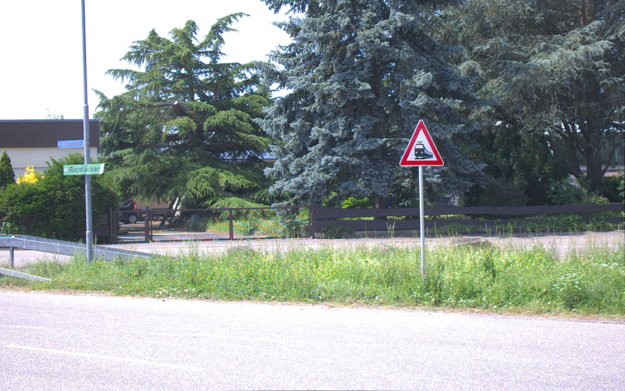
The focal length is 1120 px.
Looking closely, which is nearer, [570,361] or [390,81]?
[570,361]

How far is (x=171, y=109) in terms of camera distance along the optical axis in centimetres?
5588

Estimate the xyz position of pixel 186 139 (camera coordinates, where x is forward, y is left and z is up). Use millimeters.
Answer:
(60651, 6763, 2822)

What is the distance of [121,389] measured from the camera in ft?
30.0

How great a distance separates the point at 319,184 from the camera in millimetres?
35165

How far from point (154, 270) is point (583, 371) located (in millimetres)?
11937

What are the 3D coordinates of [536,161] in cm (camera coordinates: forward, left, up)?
(4028, -817, 109)

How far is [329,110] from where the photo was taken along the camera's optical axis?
120 feet

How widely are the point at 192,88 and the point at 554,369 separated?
47.2 meters

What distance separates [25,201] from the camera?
113ft

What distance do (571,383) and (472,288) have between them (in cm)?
704

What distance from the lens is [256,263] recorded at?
19792mm

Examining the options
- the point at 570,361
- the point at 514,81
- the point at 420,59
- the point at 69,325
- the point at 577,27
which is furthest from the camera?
the point at 577,27

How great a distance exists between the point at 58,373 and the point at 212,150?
155 feet

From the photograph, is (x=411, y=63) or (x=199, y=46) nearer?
(x=411, y=63)

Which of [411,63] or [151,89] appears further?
[151,89]

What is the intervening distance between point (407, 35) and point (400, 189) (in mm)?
5215

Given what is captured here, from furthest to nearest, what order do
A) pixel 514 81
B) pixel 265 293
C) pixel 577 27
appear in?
pixel 577 27, pixel 514 81, pixel 265 293

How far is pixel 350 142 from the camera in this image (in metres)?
36.0

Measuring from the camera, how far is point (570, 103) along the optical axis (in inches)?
1788

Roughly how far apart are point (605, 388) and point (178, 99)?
1977 inches

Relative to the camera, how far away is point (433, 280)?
16.8 m

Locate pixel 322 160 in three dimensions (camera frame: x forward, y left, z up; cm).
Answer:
(3597, -38, 98)
